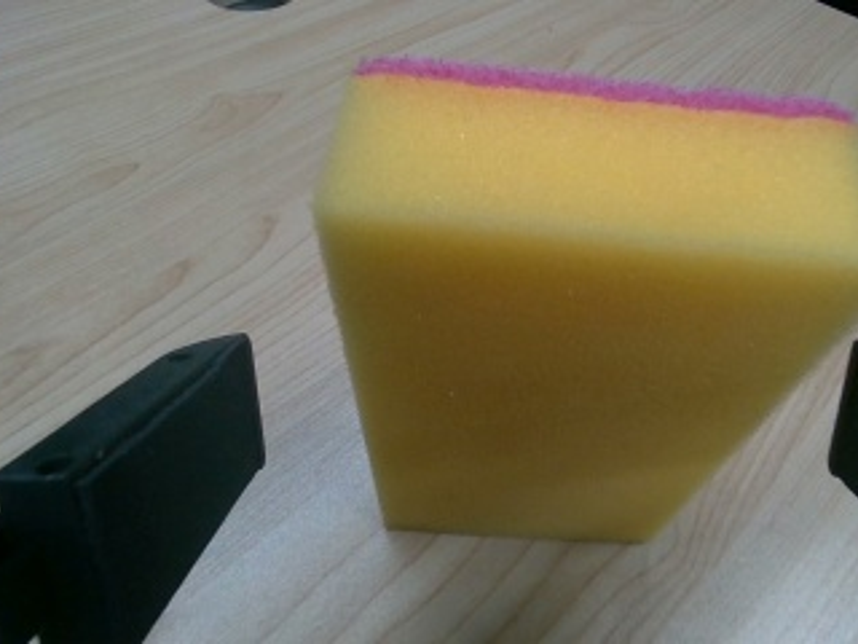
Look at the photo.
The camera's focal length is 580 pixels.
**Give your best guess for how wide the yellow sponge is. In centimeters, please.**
6.6 centimetres

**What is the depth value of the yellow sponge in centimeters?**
7.3 centimetres

